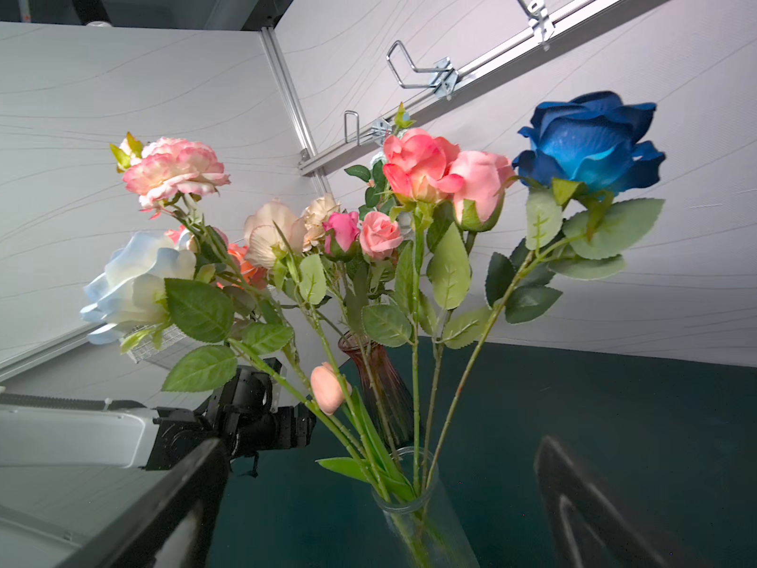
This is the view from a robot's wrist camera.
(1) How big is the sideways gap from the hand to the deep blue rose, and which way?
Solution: Right: 12.0 centimetres.
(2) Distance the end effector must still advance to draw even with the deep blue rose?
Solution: Around 12.6 centimetres.
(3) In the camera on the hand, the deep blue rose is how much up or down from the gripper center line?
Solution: Up: 7.2 centimetres.
